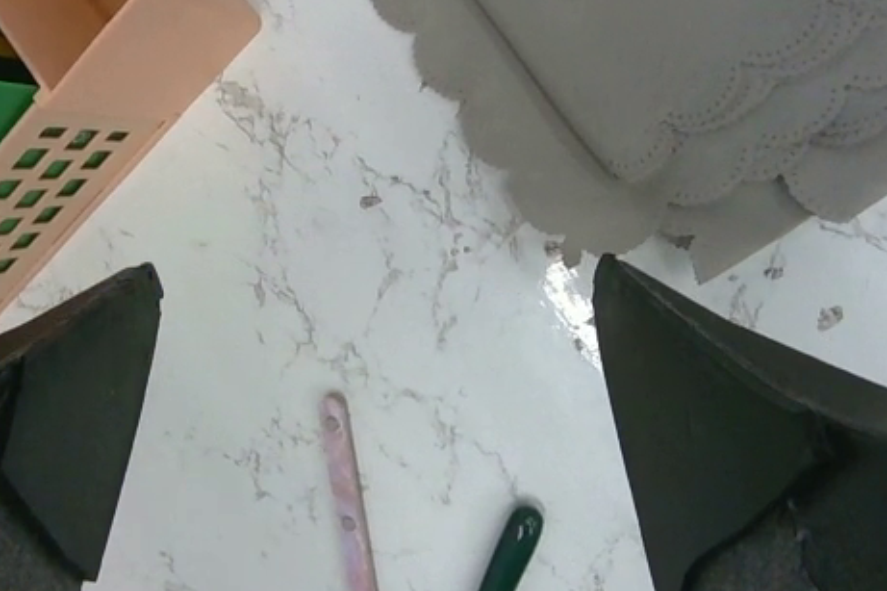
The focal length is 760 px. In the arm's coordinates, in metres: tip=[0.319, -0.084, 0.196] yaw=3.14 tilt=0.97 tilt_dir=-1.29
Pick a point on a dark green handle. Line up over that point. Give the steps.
Dark green handle: pixel (522, 530)
Spot straight below the gripper: (542, 243)
Offset right in the picture ~ -0.008 m
Offset up in the picture ~ -0.119 m
Picture right, in the arm's axes = (cos(yaw), sin(yaw)) = (cos(3.14), sin(3.14)) = (-1.000, 0.002)
Picture up, in the arm's axes = (-sin(yaw), cos(yaw)) = (-0.002, -1.000)
Move = offset right * picture right + offset up * picture up = -0.008 * (-1.000, 0.002) + (-0.119) * (-0.002, -1.000) = (0.008, 0.119) m
Target = tip + move = (0.319, -0.084) + (0.008, 0.119) = (0.327, 0.035) m
Distance to move = sqrt(0.008**2 + 0.119**2) = 0.119 m
Lined up before the move (within 0.02 m)? 0.119 >= 0.02, so no
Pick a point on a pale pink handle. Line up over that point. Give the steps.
Pale pink handle: pixel (335, 414)
Spot straight below the gripper: (542, 243)
Offset right in the picture ~ -0.094 m
Offset up in the picture ~ -0.078 m
Picture right, in the arm's axes = (cos(yaw), sin(yaw)) = (cos(3.14), sin(3.14)) = (-1.000, 0.002)
Picture up, in the arm's axes = (-sin(yaw), cos(yaw)) = (-0.002, -1.000)
Move = offset right * picture right + offset up * picture up = -0.094 * (-1.000, 0.002) + (-0.078) * (-0.002, -1.000) = (0.094, 0.078) m
Target = tip + move = (0.319, -0.084) + (0.094, 0.078) = (0.413, -0.006) m
Distance to move = sqrt(0.094**2 + 0.078**2) = 0.122 m
Lined up before the move (within 0.02 m)? 0.122 >= 0.02, so no
